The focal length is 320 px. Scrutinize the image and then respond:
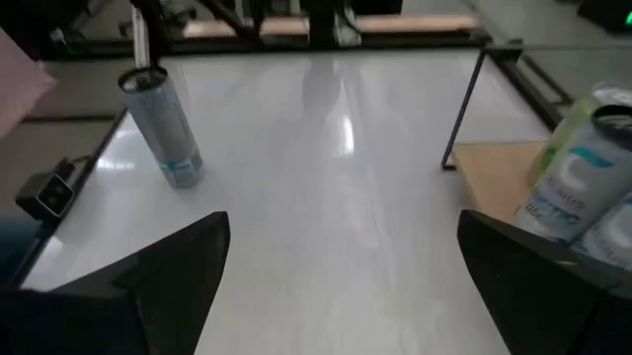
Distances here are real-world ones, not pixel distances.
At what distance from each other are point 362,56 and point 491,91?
0.274 m

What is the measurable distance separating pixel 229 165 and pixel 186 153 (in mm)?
80

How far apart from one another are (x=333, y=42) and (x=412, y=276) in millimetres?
567

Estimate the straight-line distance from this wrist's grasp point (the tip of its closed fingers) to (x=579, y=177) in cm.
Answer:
22.9

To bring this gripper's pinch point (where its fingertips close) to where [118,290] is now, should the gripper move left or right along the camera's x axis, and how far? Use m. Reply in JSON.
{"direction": "left", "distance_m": 0.046}

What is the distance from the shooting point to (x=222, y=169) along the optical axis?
0.479m

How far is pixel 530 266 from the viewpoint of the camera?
7.7 centimetres

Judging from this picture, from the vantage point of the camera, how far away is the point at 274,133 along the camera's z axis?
0.534 meters

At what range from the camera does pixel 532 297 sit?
77mm

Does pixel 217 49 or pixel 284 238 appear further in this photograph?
pixel 217 49

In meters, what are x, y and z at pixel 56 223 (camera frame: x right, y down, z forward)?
(-0.341, 0.059, 0.417)

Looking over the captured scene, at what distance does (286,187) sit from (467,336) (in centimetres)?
27.6

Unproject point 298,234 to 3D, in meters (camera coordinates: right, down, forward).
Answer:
(-0.022, 0.070, 0.400)

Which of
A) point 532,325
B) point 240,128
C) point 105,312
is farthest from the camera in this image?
point 240,128

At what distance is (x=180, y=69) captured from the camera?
2.265 ft

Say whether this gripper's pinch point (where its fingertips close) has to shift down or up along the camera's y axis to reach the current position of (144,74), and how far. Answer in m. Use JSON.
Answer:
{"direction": "up", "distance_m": 0.138}

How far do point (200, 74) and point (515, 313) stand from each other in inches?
27.94

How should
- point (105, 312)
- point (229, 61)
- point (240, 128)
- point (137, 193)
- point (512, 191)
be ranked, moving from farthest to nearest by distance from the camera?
point (229, 61) → point (240, 128) → point (137, 193) → point (512, 191) → point (105, 312)

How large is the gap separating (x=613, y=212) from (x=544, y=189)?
0.056 m

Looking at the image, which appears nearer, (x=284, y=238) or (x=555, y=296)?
(x=555, y=296)

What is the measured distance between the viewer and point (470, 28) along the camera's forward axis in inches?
32.06

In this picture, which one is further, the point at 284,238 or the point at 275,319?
the point at 284,238

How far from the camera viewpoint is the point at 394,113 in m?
0.568

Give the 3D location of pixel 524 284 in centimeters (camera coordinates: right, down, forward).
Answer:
(5.2, 2.6, 7.9)

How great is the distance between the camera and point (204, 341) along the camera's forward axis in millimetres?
317

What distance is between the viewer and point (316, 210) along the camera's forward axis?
42.5 cm

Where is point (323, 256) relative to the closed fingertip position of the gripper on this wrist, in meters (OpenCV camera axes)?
(-0.003, 0.075, 0.270)
